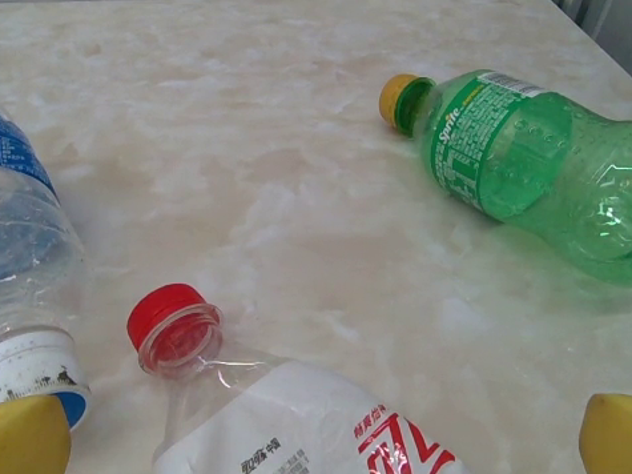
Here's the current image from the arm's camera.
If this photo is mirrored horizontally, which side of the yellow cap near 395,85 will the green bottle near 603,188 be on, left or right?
left
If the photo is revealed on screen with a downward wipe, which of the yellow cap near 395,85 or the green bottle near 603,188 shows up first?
the yellow cap
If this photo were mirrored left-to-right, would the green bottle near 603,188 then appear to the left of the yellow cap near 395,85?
yes
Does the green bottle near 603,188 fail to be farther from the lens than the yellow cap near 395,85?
yes
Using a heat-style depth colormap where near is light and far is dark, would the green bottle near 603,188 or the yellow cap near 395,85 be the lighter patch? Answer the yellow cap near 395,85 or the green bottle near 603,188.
the green bottle
